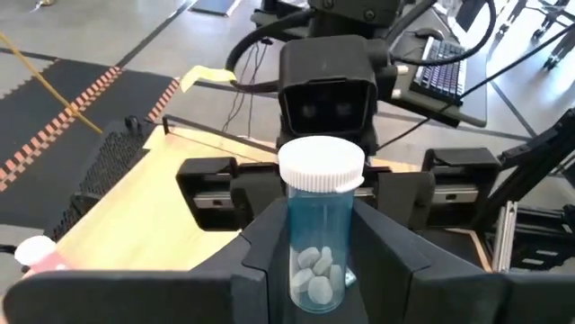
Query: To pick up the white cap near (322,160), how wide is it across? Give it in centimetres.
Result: Around 2.5 centimetres.
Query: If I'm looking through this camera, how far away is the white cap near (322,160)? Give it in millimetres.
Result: Around 88 millimetres.
